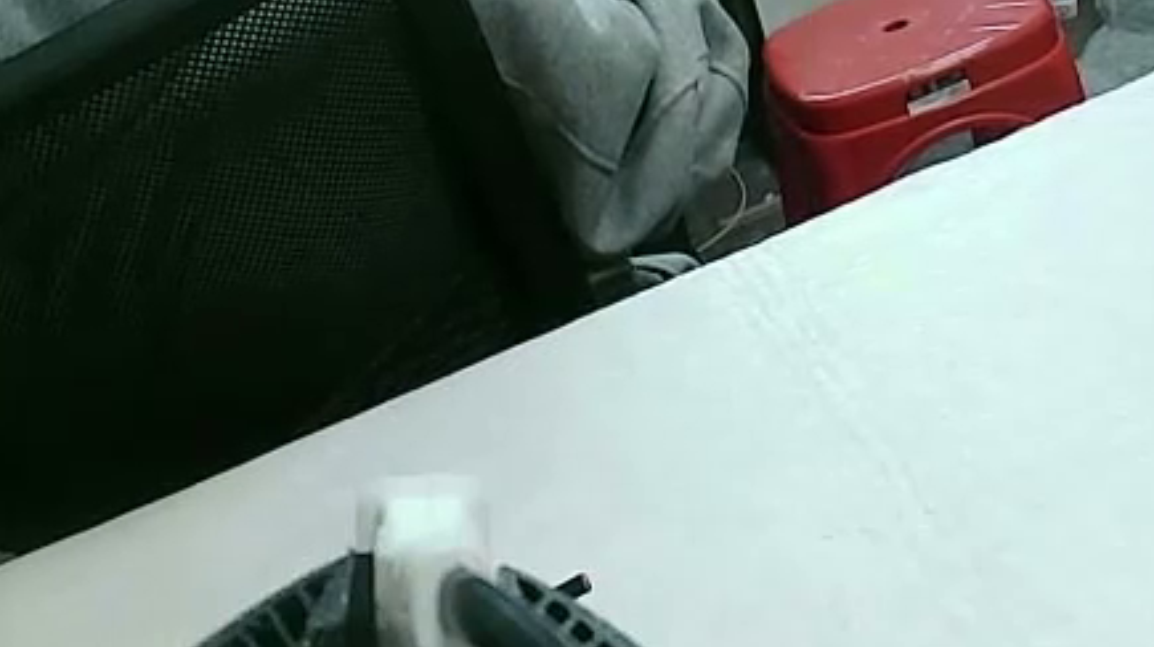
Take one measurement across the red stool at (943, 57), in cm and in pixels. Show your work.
True size: about 22.7 cm
Edge pixels: (769, 132), (1052, 11)
Size in the image = sqrt((1052 - 769)^2 + (132 - 11)^2) = 308 px
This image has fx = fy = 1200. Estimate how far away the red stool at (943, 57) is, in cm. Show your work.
Distance = focal length * true size / size in the image = 1200 * 22.7 / 308 = 88.4 cm
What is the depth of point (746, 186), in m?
1.246
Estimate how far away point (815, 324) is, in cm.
41.7
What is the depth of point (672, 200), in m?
0.640
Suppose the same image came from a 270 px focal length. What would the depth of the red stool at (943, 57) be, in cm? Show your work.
Distance = focal length * true size / size in the image = 270 * 22.7 / 308 = 19.9 cm
